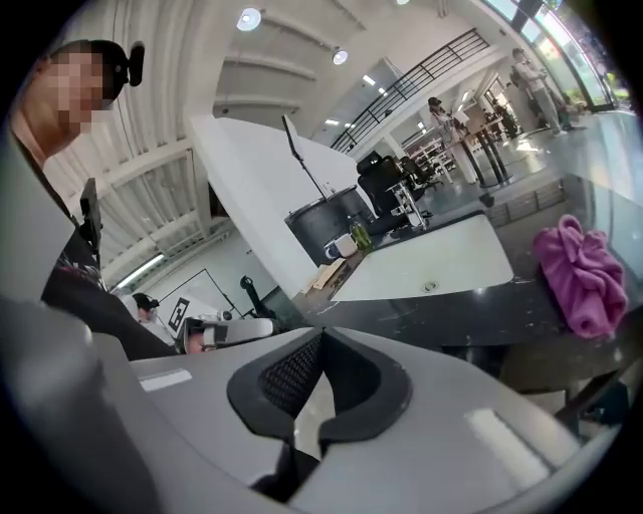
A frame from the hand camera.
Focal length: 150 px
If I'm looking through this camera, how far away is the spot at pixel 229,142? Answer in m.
The camera is 1.032 meters from the spot at pixel 229,142.

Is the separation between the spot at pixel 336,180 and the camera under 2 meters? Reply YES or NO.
NO

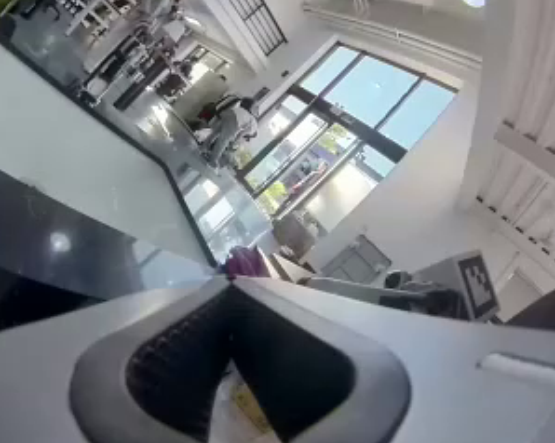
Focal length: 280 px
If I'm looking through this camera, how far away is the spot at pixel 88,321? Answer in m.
The camera is 0.074 meters from the spot at pixel 88,321.

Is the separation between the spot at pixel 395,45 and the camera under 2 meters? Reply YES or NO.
NO

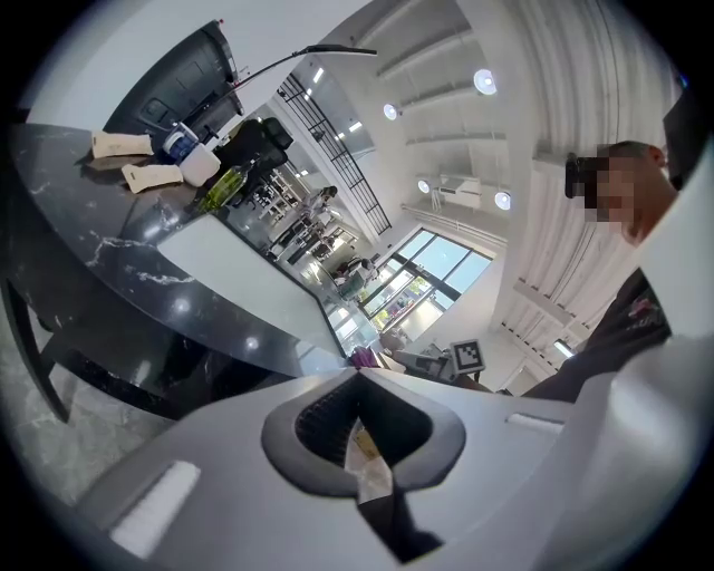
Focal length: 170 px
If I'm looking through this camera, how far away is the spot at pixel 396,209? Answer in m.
The camera is 6.216 meters from the spot at pixel 396,209.

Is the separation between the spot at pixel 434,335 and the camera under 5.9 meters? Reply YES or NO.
YES

